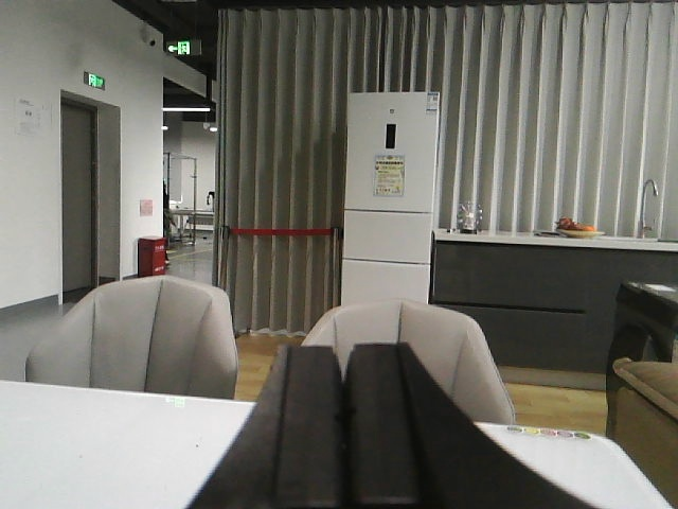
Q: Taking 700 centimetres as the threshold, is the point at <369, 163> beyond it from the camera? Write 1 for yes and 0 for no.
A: 0
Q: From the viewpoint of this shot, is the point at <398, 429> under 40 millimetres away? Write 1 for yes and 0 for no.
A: 0
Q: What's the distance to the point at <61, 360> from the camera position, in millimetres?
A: 1199 millimetres
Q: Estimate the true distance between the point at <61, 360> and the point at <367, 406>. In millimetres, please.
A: 1295 millimetres
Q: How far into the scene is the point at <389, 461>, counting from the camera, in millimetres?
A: 80 millimetres
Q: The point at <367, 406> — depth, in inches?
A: 3.7 inches
